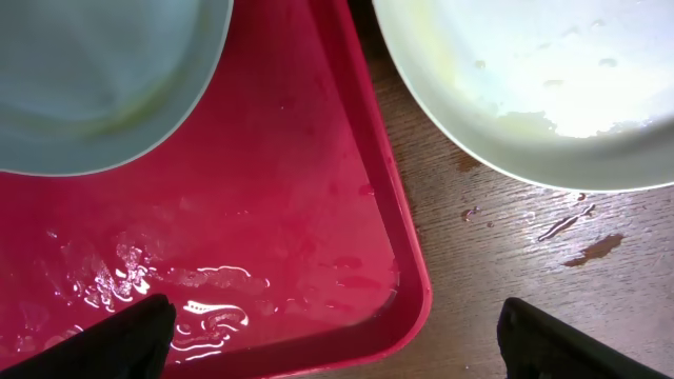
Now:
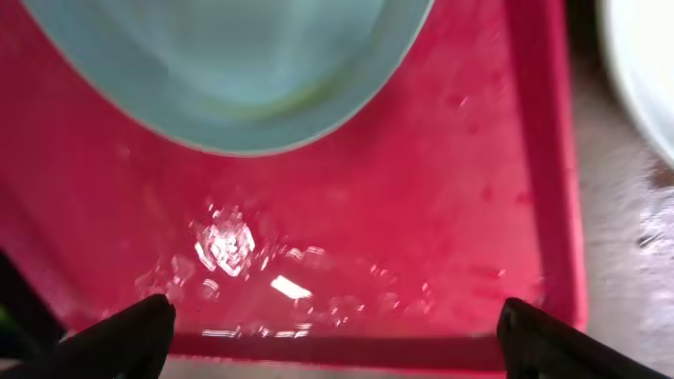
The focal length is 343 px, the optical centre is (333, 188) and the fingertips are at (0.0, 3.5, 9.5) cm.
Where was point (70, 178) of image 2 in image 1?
out of view
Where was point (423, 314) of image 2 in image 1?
[303, 313]
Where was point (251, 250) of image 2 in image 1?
[113, 279]
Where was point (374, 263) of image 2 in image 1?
[245, 271]
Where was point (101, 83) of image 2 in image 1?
out of view
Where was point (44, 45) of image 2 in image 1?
out of view
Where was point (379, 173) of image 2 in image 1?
[230, 178]
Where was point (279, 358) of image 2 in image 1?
out of view
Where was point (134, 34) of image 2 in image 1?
out of view
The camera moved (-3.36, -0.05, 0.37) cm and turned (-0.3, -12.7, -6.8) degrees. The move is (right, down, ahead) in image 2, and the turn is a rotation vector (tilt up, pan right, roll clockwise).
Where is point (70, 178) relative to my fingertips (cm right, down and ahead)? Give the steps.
Match in image 1: out of view, so can't triangulate
Depth by eye ≈ 24.4 cm
Right of the camera ≈ -19.0 cm
Down from the camera ≈ -0.7 cm
From the fingertips = (right, down, depth) − fingertips = (-19.0, -0.7, 24.4) − (0.0, 3.5, 9.5) = (-19.0, -4.2, 14.9) cm
Is that point where the fingertips would close? no
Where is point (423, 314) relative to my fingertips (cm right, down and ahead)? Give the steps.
Match in image 1: (303, 313)
Lens distortion: small
With the camera's turn undone = (303, 313) rotated by (0.3, 12.7, 6.8) degrees = (365, 311)
Disparity in x = 365 − 423 = -58 px
Pixels from centre = 365 − 333 = 32 px
Depth = (focal length × move right − pixels from centre × move ahead) ÷ disparity = (343 × (-3.36) − 32 × 0.37) ÷ (-58) = (-1152.48 − 11.84) ÷ (-58) = -1164.32 ÷ (-58) = 20.1 cm
Right of the camera = (x − centre x) × depth ÷ focal length = (423 − 333) × 20.1 ÷ 343 = 5.3 cm
Down from the camera = (y − centre y) × depth ÷ focal length = (314 − 188) × 20.1 ÷ 343 = 7.4 cm
From the fingertips = (right, down, depth) − fingertips = (5.3, 7.4, 20.1) − (0.0, 3.5, 9.5) = (5.3, 3.9, 10.6) cm
Is that point where the fingertips would close? no
